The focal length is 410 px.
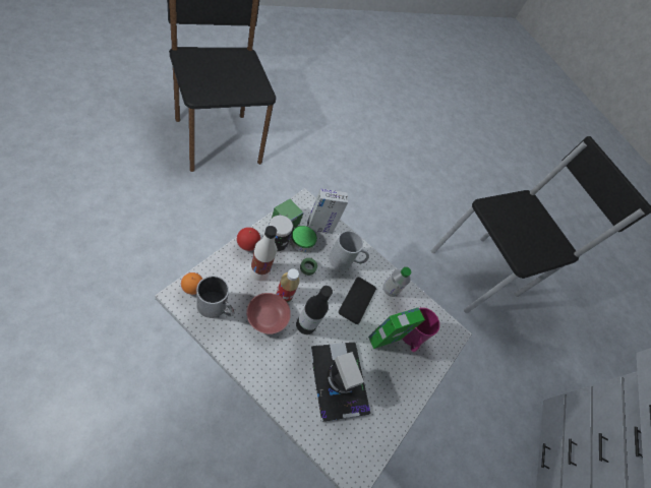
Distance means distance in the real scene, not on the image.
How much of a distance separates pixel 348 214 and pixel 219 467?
1.400 meters

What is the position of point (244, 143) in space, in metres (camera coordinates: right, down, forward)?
(-0.477, -0.592, 2.435)

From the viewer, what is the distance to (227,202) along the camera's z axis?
85.94 inches

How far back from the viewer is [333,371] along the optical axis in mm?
1099

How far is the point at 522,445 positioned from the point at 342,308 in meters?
1.305

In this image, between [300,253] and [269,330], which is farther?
[300,253]

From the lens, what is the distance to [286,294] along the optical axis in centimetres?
116.9

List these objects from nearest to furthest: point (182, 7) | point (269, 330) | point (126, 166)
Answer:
1. point (269, 330)
2. point (182, 7)
3. point (126, 166)

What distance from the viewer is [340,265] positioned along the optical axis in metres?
1.306

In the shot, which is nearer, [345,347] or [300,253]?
[345,347]

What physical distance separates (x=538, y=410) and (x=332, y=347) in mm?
1427

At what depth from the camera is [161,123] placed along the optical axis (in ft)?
7.712

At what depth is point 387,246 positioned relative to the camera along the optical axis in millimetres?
2308

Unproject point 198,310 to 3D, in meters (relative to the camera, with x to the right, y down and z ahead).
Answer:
(-0.346, 0.182, 1.127)

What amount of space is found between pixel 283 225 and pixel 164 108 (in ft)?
5.297

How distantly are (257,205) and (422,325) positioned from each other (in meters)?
1.240

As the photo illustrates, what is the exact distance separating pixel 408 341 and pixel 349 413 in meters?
0.283

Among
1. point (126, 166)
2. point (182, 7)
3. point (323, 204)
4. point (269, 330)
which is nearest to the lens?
point (269, 330)

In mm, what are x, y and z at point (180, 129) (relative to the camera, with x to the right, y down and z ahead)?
(-831, -656, 2364)

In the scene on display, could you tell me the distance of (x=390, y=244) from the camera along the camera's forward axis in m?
2.321

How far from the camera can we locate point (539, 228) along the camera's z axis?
202.5cm

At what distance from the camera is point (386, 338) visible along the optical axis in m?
1.132
